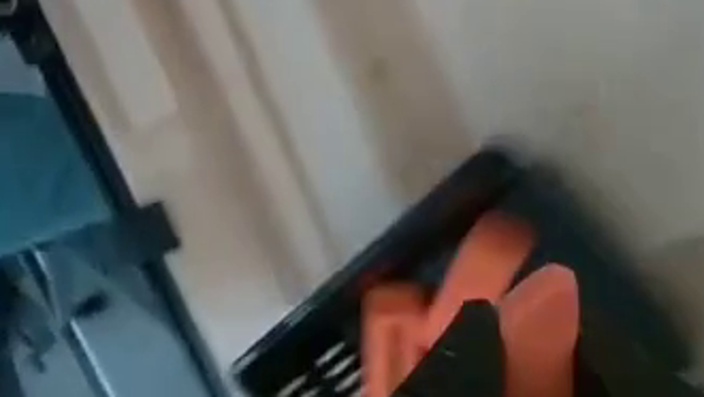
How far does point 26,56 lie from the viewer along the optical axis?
14.26 inches

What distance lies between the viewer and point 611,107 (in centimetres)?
22.2

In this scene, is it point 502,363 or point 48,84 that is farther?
point 48,84

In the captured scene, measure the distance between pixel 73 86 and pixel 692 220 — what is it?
288 mm

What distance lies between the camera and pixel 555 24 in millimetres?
224

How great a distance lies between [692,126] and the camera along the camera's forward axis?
0.687ft

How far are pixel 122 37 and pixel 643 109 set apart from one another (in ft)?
0.754

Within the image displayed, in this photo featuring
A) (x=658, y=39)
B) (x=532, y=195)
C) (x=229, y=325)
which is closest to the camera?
(x=658, y=39)

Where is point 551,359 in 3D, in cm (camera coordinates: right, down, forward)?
(2.6, 2.1, 8.5)

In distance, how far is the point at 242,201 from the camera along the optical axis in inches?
12.69

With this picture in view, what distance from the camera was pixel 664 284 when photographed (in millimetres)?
229

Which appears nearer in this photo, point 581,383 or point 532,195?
point 581,383

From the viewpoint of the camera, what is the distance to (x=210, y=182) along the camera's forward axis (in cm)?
32.9

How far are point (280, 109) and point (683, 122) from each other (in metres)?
0.160

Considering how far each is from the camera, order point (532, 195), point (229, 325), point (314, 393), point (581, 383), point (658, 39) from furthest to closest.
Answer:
point (229, 325)
point (314, 393)
point (532, 195)
point (658, 39)
point (581, 383)

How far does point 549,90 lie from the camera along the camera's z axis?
23.1 centimetres

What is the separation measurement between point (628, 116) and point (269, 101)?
0.147 m

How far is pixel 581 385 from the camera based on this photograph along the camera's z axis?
7.9cm

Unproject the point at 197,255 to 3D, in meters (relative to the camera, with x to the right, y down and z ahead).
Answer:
(-0.072, 0.027, 0.349)

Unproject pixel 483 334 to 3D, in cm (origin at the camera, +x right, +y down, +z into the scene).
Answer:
(1.8, 1.8, 9.0)

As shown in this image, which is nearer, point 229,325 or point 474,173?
point 474,173

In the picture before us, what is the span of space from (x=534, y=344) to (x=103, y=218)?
318mm
